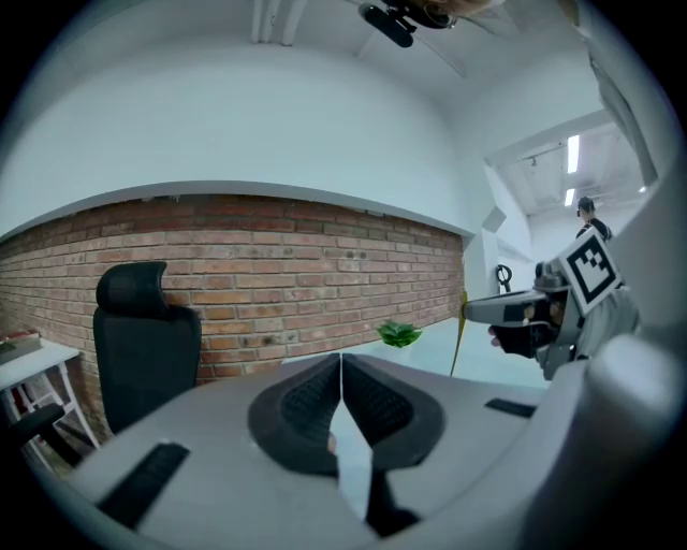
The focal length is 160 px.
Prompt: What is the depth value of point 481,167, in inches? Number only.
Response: 40.0

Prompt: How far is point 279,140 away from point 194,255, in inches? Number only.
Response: 21.7

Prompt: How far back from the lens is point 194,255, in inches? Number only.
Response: 19.0

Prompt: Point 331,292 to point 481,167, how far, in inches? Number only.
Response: 65.4

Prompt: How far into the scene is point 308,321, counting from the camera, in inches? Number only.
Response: 26.0

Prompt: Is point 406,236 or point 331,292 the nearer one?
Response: point 331,292

